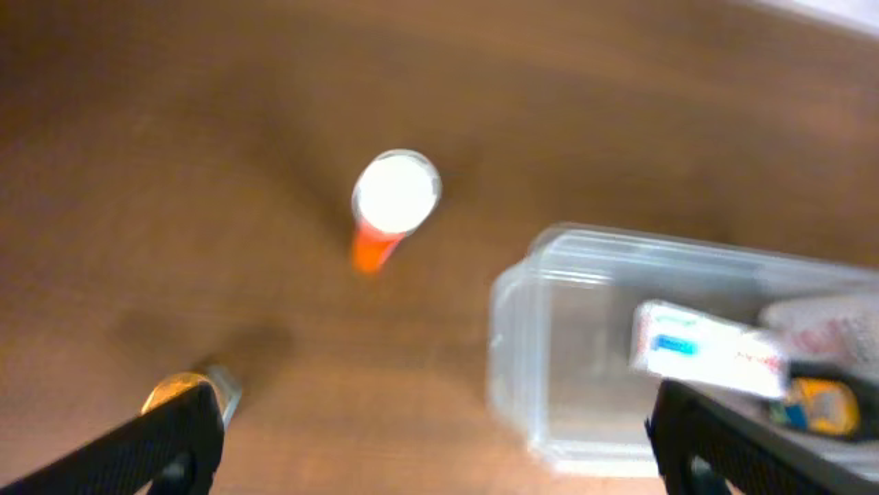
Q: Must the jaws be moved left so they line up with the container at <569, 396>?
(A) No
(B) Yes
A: (A)
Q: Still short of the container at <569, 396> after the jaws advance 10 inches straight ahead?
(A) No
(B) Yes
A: (A)
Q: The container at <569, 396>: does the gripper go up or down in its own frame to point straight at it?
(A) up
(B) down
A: (B)
